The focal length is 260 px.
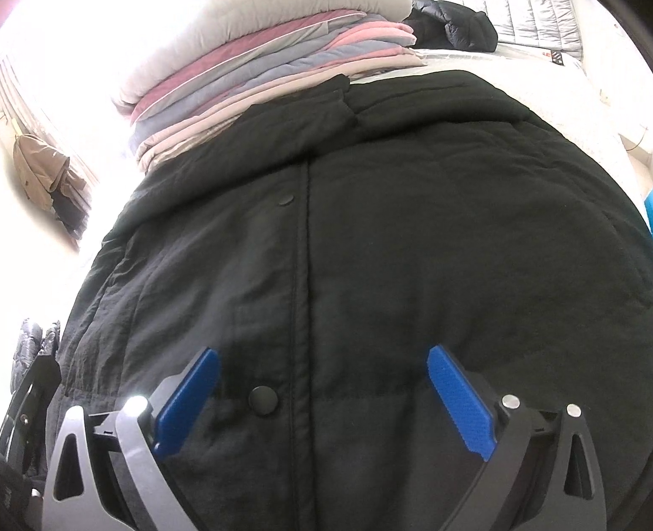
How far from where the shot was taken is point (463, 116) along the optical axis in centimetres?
23.5

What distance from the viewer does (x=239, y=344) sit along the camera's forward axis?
149 mm

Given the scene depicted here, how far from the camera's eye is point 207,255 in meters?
0.215

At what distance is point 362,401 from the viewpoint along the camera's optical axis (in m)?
0.112

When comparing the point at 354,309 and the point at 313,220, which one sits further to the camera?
the point at 313,220

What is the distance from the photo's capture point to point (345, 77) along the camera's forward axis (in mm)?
482

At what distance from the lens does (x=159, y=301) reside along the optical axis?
0.194 meters

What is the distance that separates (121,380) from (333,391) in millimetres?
177

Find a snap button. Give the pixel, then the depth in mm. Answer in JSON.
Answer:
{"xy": [263, 401], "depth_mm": 122}

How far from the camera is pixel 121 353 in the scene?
0.166 m

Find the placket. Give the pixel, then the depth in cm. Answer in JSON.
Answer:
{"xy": [305, 290], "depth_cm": 16.4}

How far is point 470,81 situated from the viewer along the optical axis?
279 millimetres

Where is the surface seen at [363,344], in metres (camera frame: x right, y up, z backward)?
(0.019, -0.041, -0.131)

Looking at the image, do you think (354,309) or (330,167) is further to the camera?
(330,167)

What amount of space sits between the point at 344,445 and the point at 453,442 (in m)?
0.051

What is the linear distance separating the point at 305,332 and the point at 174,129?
2.430 ft

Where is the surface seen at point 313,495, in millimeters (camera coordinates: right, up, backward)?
(-6, -107, -86)

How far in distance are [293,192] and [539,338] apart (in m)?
0.230
